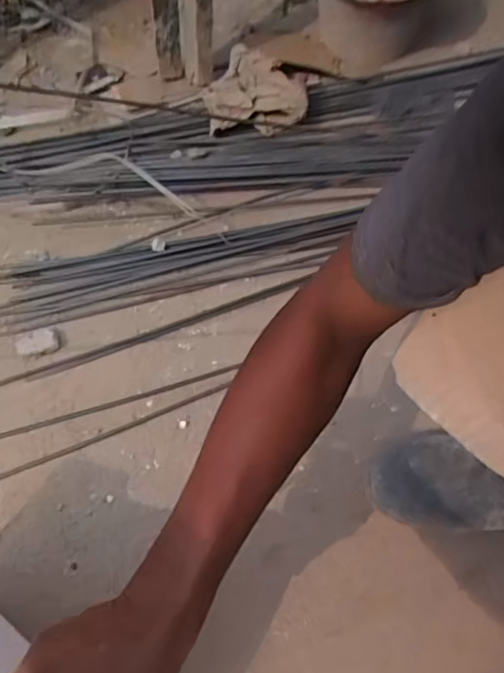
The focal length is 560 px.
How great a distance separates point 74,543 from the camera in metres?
0.671

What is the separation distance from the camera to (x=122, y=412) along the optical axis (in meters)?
0.754

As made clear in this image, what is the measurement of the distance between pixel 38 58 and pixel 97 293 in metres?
0.691

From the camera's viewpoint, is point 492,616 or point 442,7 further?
point 442,7

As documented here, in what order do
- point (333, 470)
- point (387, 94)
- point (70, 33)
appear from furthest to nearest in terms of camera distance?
point (70, 33)
point (387, 94)
point (333, 470)

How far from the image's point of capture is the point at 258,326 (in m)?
0.819

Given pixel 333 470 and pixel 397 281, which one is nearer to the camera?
pixel 397 281

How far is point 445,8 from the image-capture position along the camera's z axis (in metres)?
1.034

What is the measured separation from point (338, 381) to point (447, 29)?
946 millimetres

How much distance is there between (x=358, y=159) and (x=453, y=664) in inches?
28.39

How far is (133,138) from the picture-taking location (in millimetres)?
1033

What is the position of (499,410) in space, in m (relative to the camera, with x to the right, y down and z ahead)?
(0.148, 0.044, 0.335)

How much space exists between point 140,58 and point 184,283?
0.621 m

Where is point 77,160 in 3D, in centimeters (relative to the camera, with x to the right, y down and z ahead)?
(-31.9, -32.2, 100.9)

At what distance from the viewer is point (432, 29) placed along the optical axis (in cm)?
103.5

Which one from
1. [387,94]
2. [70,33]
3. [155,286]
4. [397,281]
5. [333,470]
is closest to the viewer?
[397,281]

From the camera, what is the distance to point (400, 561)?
0.640 metres

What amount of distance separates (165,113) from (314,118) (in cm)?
29.1

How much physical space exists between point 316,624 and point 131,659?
319 millimetres

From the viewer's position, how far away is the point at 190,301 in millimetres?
845

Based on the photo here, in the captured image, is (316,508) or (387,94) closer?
(316,508)

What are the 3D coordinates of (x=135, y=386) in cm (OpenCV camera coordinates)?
(-16.0, 6.9, 78.2)

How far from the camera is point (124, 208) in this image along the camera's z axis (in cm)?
94.7
